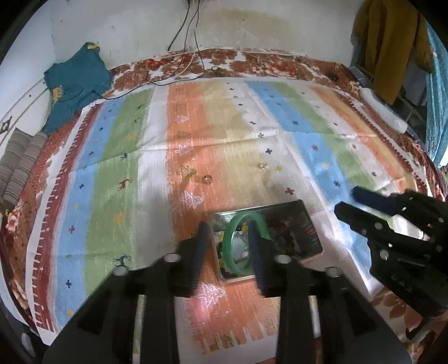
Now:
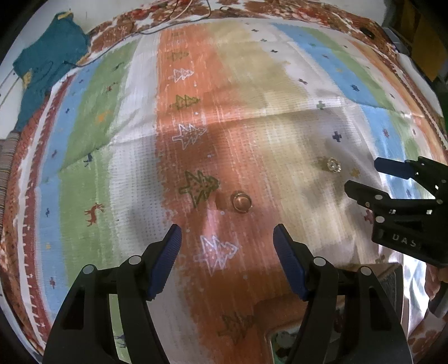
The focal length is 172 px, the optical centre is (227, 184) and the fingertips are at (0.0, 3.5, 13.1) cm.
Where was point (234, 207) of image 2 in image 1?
[203, 181]
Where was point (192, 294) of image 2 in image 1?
[176, 217]
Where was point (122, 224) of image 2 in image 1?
[143, 187]
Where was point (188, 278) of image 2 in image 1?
[175, 208]
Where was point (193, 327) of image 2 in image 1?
[173, 236]
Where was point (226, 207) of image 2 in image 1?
[199, 181]
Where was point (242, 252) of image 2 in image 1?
[205, 201]
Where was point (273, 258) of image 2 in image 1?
[222, 205]
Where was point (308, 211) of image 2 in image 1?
[243, 185]
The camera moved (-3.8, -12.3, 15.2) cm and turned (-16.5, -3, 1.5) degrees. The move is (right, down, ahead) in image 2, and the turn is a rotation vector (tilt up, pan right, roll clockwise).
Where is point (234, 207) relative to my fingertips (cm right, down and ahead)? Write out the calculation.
Same point in image 1: (203, 181)
Lens distortion: small
Corrected for the turn = (203, 181) rotated by (16.5, 3, -1.5) degrees = (211, 130)
Parallax in y = 130 - 207 = -77 px
Pixels from centre = 130 - 184 = -54 px
Depth = (focal length * move down - pixels from centre * move ahead) / parallax = (172 * (-12.3) - (-54) * 15.2) / (-77) = (-2115.6 - (-820.8)) / (-77) = -1294.8 / (-77) = 16.8 cm
Right of the camera = (x - centre x) * depth / focal length = (234 - 227) * 16.8 / 172 = 0.7 cm
Down from the camera = (y - centre y) * depth / focal length = (207 - 184) * 16.8 / 172 = 2.2 cm
From the fingertips = (right, down, depth) - fingertips = (0.7, 2.2, 16.8) - (0.0, 3.5, 13.1) = (0.7, -1.3, 3.7) cm
Would closing now pinch that exact spot? no
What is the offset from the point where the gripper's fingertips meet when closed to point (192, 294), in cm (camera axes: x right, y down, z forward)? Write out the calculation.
Same point in image 1: (176, 217)
Lens distortion: too large to triangulate
Depth: about 13.5 cm
Right of the camera: about -3.2 cm
Down from the camera: about 10.3 cm
From the fingertips = (right, down, depth) - fingertips = (-3.2, 10.3, 13.5) - (0.0, 3.5, 13.1) = (-3.2, 6.8, 0.4) cm
Would closing now pinch that exact spot? no
